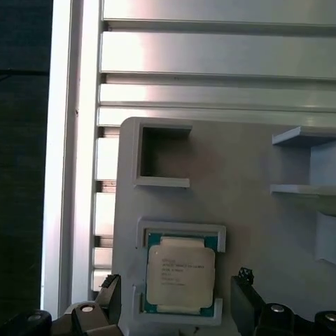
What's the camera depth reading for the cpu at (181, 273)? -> Depth: 17.7 centimetres.
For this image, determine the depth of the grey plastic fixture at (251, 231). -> The camera is 19.5 centimetres from the grey plastic fixture at (251, 231).
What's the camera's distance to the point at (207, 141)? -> Maybe 19.7 centimetres.
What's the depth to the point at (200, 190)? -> Somewhere near 19.5 centimetres.
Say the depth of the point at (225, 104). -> Roughly 20.6 centimetres from the viewpoint.
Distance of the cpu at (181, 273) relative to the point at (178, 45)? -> Around 16.1 centimetres.
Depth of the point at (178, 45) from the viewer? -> Looks like 20.6 centimetres.
